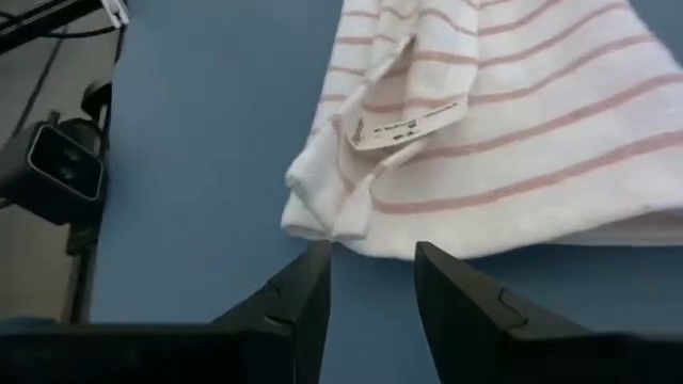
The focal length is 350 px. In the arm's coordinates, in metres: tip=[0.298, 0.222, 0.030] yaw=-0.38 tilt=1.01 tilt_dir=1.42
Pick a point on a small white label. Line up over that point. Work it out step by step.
Small white label: at (406, 127)
Spot straight below the gripper: (403, 294)
Gap right in the picture ≈ 0.011 m
Gap up in the picture ≈ 0.077 m
Picture right, in the arm's axes = (cos(yaw), sin(yaw)) = (cos(-0.38), sin(-0.38)) = (0.929, -0.371)
Picture up, in the arm's axes = (-sin(yaw), cos(yaw)) = (0.371, 0.929)
Move = gap right × picture right + gap up × picture up = 0.011 × (0.929, -0.371) + 0.077 × (0.371, 0.929) = (0.039, 0.067) m
Goal = tip + move = (0.298, 0.222) + (0.039, 0.067) = (0.337, 0.289) m
Distance to move = √(0.039² + 0.067²) = 0.078 m
Already lined up (within 0.02 m)? 0.078 ≥ 0.02, so no
